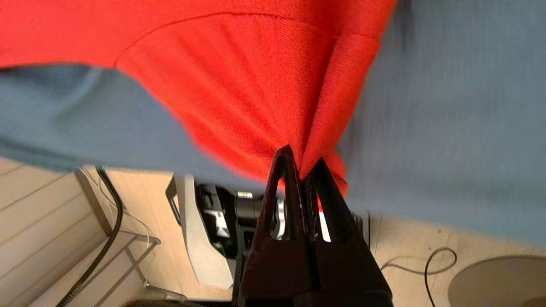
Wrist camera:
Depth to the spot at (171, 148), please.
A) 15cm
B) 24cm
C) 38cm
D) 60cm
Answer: B
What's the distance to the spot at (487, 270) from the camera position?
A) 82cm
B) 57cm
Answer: A
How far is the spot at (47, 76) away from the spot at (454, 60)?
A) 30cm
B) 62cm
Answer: A
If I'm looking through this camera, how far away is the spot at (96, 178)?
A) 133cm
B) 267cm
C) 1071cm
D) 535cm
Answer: A
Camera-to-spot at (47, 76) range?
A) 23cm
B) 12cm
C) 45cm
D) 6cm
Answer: A
